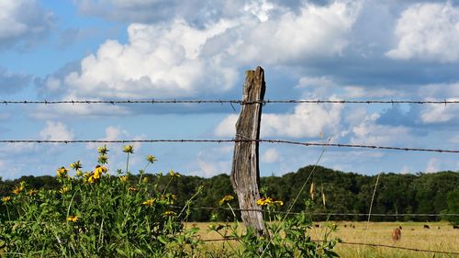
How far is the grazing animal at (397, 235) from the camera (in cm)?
2874.1
